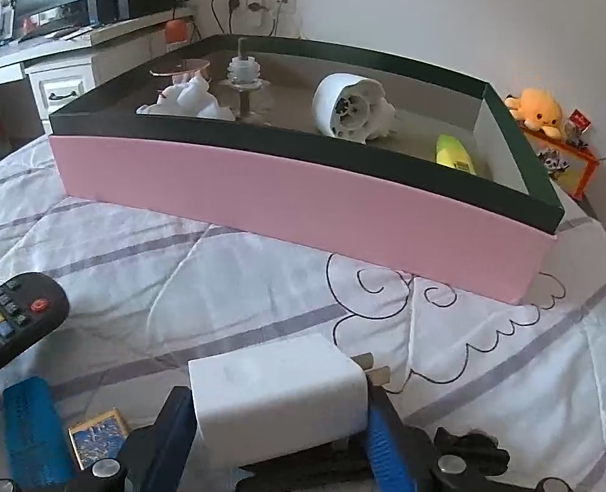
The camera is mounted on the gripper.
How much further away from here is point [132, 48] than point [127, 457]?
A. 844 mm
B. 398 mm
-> A
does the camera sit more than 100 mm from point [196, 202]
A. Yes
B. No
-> A
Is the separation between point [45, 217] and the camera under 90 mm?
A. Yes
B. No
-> B
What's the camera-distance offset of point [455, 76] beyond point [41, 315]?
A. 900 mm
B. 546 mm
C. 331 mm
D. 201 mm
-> D
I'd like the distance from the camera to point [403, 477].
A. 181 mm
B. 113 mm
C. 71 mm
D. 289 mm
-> C
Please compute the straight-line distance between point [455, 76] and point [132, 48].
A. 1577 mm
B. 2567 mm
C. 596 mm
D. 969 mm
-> D
